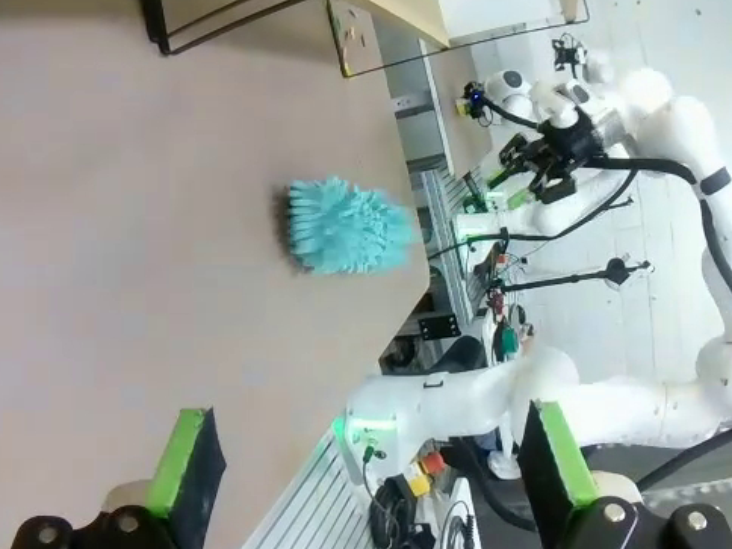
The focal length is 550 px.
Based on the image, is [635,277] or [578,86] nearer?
[578,86]

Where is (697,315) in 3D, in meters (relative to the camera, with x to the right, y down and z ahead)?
(2.198, 0.271, 3.171)

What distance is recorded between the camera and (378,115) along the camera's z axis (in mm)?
888

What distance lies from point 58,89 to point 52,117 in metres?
0.021

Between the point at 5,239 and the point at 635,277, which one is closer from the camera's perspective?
the point at 5,239

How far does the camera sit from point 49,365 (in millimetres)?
285

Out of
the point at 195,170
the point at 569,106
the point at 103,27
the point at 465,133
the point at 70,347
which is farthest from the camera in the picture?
the point at 465,133

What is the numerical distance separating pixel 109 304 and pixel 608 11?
11.204ft

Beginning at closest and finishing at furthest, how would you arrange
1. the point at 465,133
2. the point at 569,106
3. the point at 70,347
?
the point at 70,347 < the point at 569,106 < the point at 465,133

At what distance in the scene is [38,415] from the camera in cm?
27.2

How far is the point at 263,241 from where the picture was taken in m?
0.524

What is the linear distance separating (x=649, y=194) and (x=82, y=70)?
3.373 m

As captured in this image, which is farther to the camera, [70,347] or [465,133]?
[465,133]

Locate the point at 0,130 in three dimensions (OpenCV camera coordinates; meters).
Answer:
(-0.215, -0.085, 0.265)

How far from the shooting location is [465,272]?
6.931ft

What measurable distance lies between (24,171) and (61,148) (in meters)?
0.035

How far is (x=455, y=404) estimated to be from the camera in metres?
0.871

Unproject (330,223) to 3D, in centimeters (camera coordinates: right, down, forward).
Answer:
(-3.8, -5.4, 57.7)

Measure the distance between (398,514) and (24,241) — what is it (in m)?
0.993

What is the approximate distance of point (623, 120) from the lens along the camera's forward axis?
0.766m

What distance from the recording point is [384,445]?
35.55 inches

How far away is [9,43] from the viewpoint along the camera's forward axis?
0.884 ft

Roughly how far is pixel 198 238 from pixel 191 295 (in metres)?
0.049
